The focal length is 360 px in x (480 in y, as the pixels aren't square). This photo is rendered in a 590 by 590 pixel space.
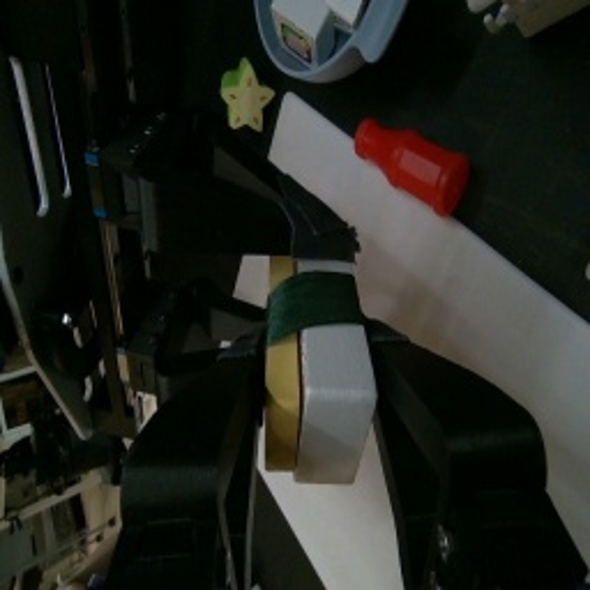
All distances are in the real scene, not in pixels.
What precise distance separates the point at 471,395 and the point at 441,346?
0.551 ft

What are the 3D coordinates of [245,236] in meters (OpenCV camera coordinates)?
(-0.019, -0.016, 0.136)

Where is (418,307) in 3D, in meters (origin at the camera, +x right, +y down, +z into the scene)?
(0.084, 0.008, 0.251)

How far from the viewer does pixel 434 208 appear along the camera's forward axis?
0.222 metres

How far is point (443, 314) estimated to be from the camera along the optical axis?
9.41 inches

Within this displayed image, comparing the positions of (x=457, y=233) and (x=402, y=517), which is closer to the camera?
(x=402, y=517)

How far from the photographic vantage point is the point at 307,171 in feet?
1.022

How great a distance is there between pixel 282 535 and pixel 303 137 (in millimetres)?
295

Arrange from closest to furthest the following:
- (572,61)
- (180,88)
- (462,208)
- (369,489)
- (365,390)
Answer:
(365,390)
(572,61)
(462,208)
(369,489)
(180,88)

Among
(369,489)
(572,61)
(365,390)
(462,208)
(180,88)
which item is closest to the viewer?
(365,390)

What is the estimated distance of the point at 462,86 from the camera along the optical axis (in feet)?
0.727

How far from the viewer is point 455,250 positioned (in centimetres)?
23.1

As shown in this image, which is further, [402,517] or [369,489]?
[369,489]

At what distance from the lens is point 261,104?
327 millimetres

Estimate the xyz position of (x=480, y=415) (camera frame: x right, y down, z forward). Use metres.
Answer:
(0.039, 0.020, 0.076)

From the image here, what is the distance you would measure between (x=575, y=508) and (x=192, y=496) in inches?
8.63

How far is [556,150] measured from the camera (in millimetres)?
191

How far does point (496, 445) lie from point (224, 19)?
1.329 feet

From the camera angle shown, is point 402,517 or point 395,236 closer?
point 402,517

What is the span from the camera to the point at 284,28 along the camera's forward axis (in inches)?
9.76

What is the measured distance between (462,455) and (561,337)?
0.166 meters

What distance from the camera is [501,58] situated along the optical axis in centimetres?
20.6

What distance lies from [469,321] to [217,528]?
202 mm
